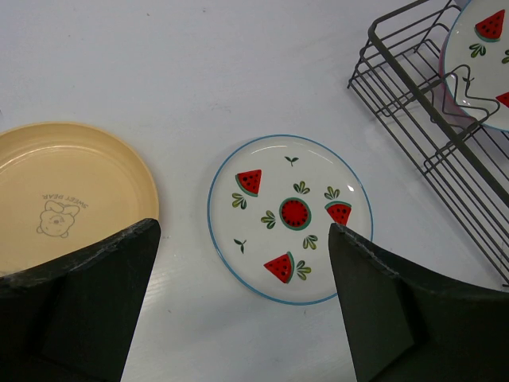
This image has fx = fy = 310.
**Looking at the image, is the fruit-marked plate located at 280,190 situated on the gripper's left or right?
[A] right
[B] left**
A

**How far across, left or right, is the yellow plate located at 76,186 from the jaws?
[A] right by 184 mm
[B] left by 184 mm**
B

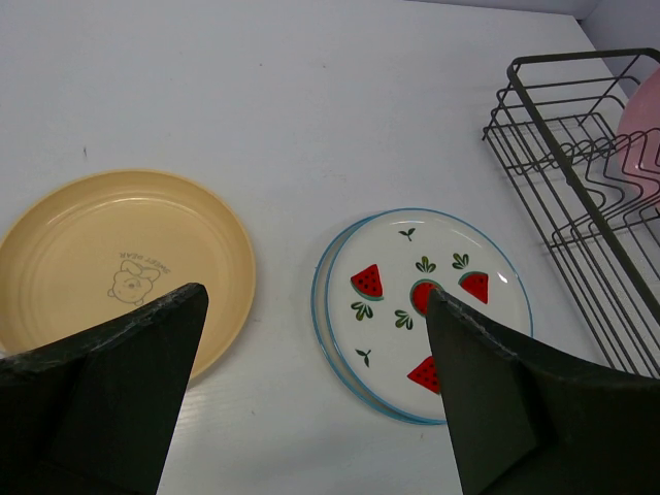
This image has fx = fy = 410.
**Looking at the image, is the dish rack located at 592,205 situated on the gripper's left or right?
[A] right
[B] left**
A

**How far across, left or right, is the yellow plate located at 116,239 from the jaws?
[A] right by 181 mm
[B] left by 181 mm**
B

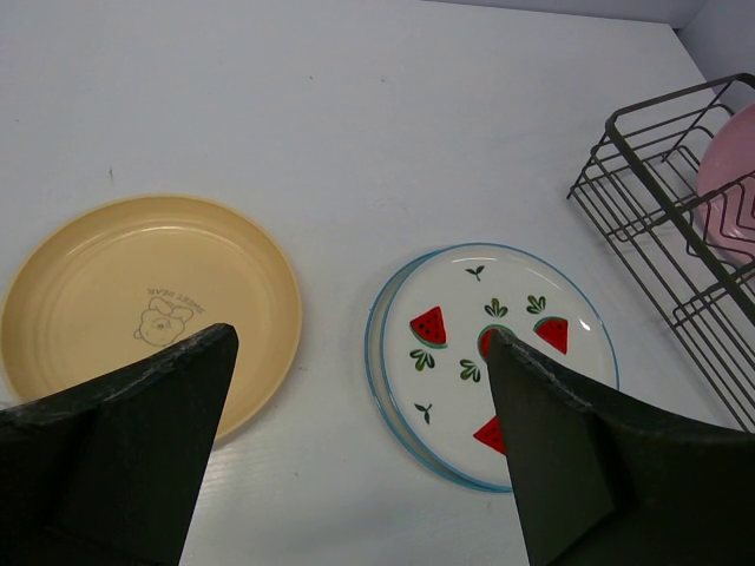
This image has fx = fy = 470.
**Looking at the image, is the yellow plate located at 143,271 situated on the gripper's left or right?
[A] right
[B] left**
B

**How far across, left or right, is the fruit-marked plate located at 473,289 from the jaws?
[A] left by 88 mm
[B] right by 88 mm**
B

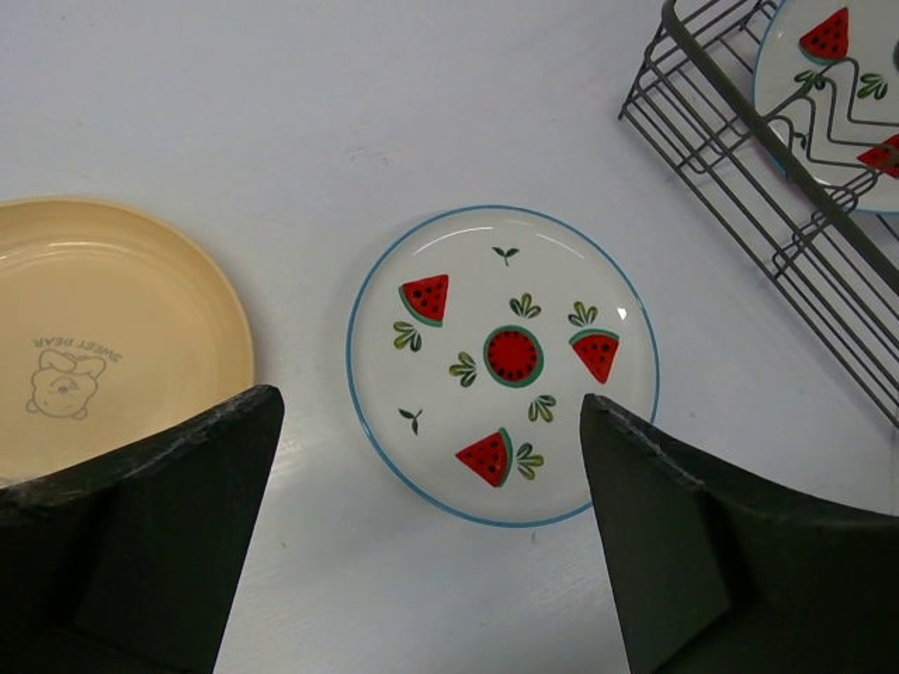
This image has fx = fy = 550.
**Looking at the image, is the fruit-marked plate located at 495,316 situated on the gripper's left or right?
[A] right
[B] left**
A

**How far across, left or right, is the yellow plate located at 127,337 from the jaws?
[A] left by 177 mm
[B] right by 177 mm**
A

